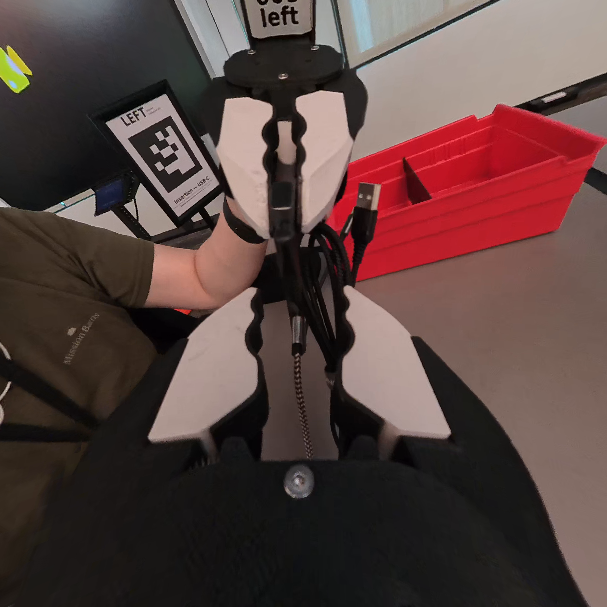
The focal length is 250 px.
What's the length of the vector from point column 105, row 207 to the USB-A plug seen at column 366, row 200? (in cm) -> They're about 180.7cm apart.
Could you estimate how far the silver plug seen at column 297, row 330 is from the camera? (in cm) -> It's about 13.0cm away.
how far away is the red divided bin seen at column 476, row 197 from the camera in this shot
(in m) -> Roughly 0.279m.
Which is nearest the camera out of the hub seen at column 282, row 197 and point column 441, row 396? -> Point column 441, row 396 is closer to the camera.
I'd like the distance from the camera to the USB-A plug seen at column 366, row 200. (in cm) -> About 13.0cm.
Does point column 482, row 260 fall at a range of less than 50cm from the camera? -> Yes
